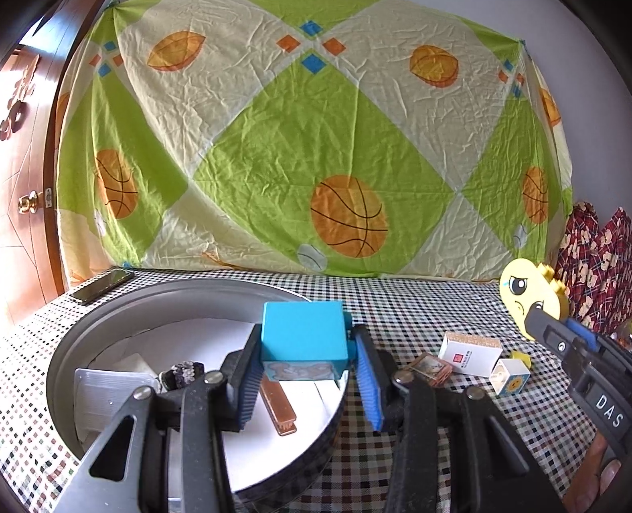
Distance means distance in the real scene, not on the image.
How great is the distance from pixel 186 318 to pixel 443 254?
51.6 cm

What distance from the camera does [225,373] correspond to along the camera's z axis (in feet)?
0.25

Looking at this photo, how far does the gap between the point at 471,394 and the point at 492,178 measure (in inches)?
22.99

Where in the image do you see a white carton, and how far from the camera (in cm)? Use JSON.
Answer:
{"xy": [470, 352], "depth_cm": 22.6}

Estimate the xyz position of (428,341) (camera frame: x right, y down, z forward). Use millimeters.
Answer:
(159, 117, 302)

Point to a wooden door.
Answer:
(19,195)

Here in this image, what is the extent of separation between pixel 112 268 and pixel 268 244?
413mm

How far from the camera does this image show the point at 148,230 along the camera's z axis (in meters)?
0.44

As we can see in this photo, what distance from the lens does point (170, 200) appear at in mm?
435

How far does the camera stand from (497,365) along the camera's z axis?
207 millimetres

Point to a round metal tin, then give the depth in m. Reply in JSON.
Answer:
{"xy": [187, 291], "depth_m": 0.283}

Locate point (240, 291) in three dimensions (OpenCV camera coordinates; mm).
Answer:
(-95, 44, 295)

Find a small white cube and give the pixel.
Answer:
(510, 375)

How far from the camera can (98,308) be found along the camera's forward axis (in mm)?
181

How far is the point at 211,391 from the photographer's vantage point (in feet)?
0.21

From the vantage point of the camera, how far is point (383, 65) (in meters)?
0.38

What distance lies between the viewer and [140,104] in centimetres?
35.6

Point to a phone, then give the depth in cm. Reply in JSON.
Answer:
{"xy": [101, 285], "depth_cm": 35.3}

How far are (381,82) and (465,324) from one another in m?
0.47

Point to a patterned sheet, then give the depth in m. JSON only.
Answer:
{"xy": [315, 155], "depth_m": 0.421}

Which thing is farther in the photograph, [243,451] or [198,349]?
[198,349]

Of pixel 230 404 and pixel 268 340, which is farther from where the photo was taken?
pixel 268 340

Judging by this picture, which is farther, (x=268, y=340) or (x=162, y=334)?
(x=162, y=334)
